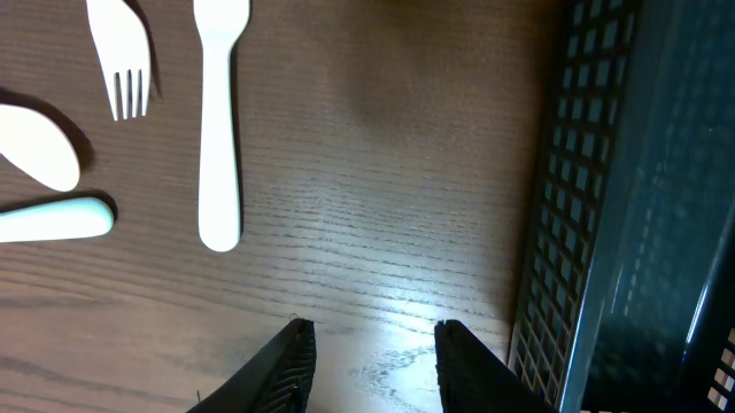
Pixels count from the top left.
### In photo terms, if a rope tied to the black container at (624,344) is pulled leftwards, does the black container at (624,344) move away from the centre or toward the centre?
toward the centre

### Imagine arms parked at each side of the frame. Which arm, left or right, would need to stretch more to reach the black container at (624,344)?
left

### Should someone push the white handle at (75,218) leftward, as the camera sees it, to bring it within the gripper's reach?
no

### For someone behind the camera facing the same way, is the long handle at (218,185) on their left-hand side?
yes

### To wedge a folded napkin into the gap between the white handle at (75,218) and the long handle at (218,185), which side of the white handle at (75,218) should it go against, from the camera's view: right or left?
right

